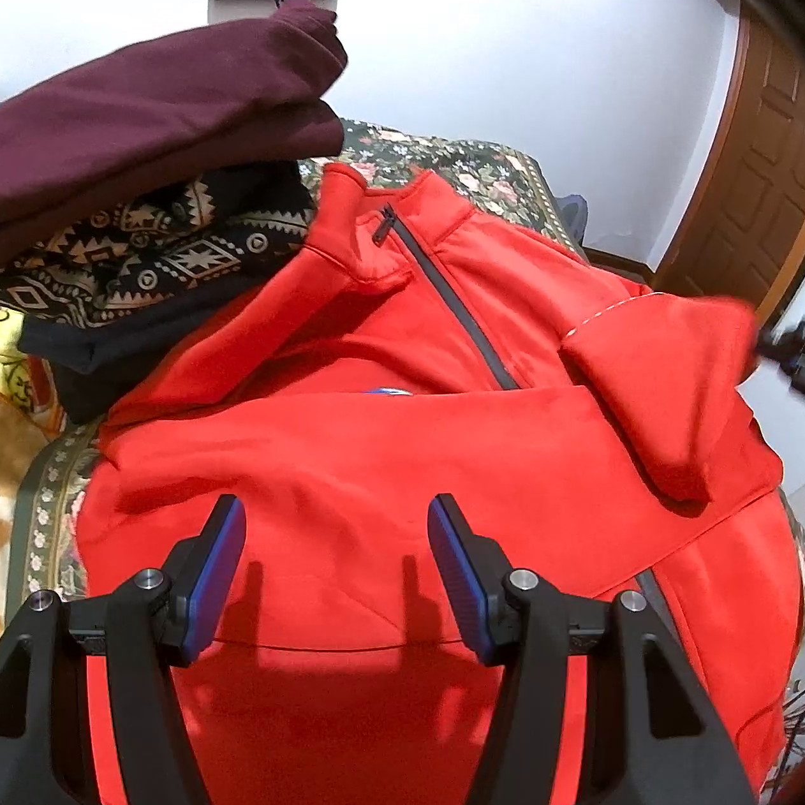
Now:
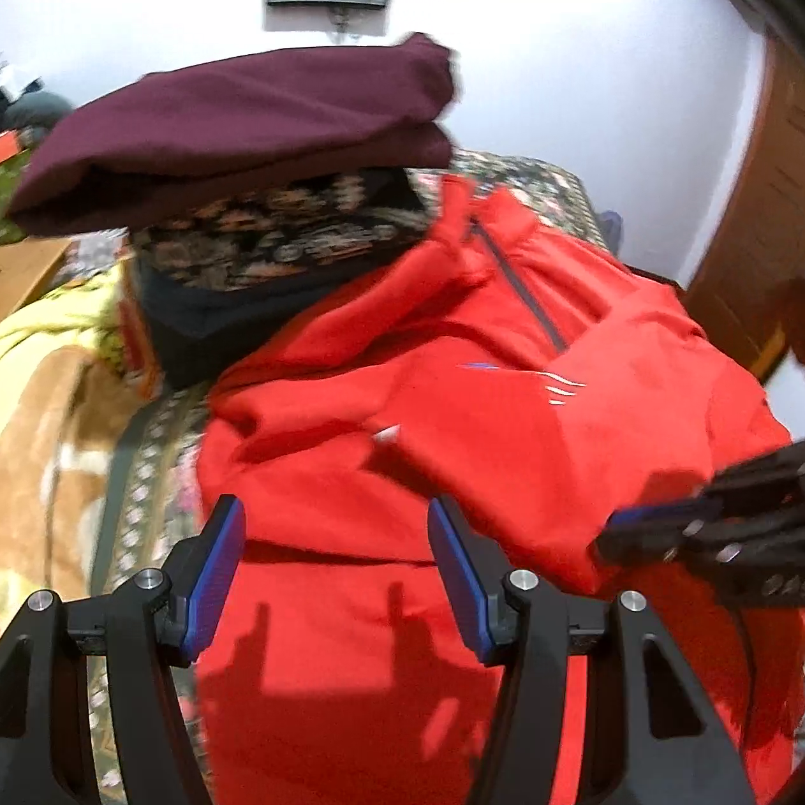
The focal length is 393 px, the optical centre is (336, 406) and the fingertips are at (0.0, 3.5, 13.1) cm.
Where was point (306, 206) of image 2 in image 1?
[157, 224]
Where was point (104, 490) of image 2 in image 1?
[9, 535]
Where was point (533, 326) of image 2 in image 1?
[456, 336]
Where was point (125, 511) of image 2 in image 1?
[29, 557]
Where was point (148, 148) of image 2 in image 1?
out of view
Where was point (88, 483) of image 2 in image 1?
out of view
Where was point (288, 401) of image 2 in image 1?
[164, 445]
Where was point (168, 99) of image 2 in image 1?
out of view
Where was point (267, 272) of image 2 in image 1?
[128, 303]
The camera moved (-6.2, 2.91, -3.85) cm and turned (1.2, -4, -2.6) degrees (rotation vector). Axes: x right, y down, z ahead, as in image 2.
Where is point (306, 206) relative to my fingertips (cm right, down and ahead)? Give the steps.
In image 1: (157, 224)
Lens distortion: too large to triangulate
Depth by eye ≈ 22.8 cm
Right of the camera ≈ -2.0 cm
Down from the camera ≈ -12.9 cm
From the fingertips = (right, down, depth) - fingertips = (-2.0, -12.9, 22.8) - (0.0, 3.5, 13.1) = (-2.0, -16.4, 9.7) cm
Would closing now pinch that exact spot? no
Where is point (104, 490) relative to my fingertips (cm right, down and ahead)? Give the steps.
In image 1: (9, 535)
Lens distortion: too large to triangulate
Depth by eye ≈ 27.3 cm
Right of the camera ≈ -18.9 cm
Down from the camera ≈ 6.8 cm
From the fingertips = (right, down, depth) - fingertips = (-18.9, 6.8, 27.3) - (0.0, 3.5, 13.1) = (-18.9, 3.3, 14.2) cm
Would closing now pinch that exact spot? no
